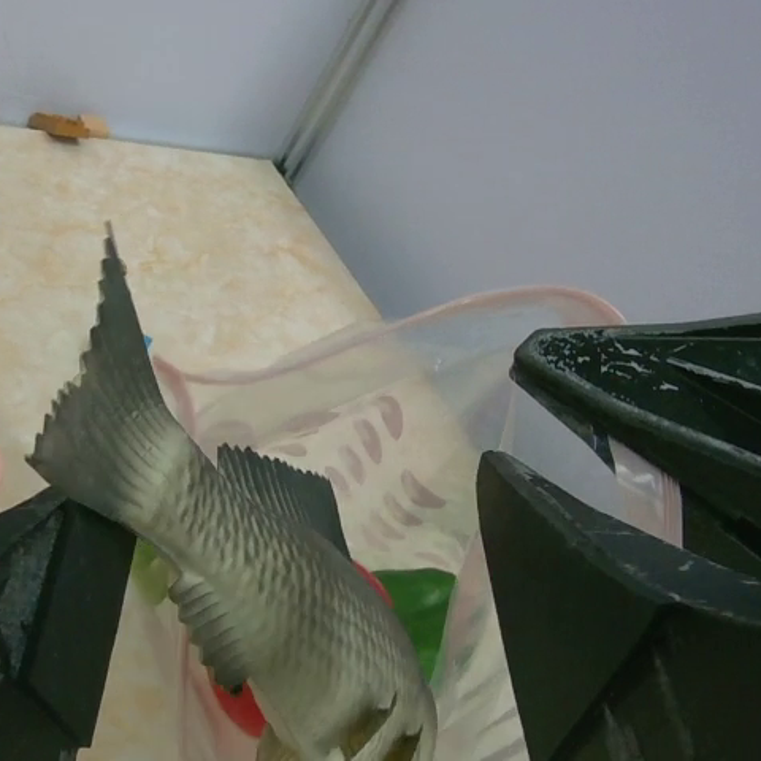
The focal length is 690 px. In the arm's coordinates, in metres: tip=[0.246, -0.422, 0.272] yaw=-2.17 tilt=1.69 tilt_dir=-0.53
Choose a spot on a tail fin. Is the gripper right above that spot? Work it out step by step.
Tail fin: at (76, 447)
Going straight down, the gripper lands: below the image
Offset right in the image ~ -0.048 m
Offset up in the image ~ -0.026 m, ignoring height (the point only appears above the landing spot because of the viewpoint)
Image right, in the arm's axes = (cos(yaw), sin(yaw)) = (cos(-2.17), sin(-2.17)) = (-0.564, -0.826)
Image up, in the arm's axes = (-sin(yaw), cos(yaw)) = (0.826, -0.564)
Move = offset right * image right + offset up * image up = -0.048 * (-0.564, -0.826) + (-0.026) * (0.826, -0.564) = (0.006, 0.054) m
New position = tip + move = (0.246, -0.422) + (0.006, 0.054) = (0.252, -0.368) m
Distance to move = sqrt(0.006**2 + 0.054**2) = 0.054 m
Lined up (within 0.02 m)? 0.054 >= 0.02, so no
